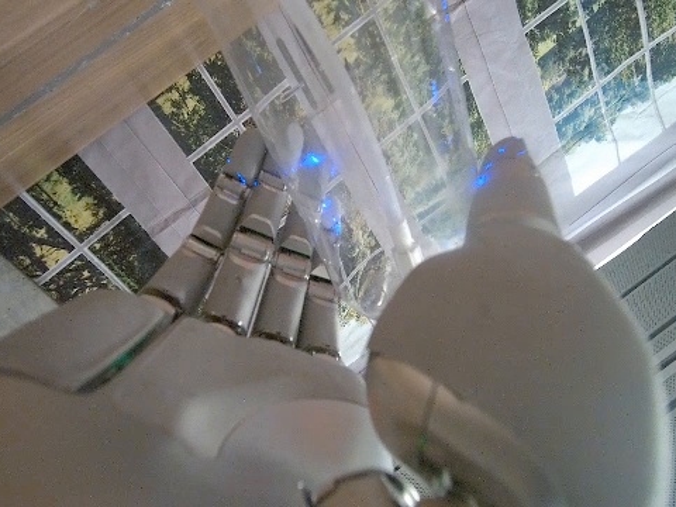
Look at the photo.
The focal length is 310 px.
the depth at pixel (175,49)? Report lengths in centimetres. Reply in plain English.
Estimated at 43.2 centimeters.

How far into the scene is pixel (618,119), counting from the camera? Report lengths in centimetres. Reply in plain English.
It's about 80.6 centimeters away.

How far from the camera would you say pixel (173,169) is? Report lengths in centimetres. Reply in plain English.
Maybe 59.2 centimeters.

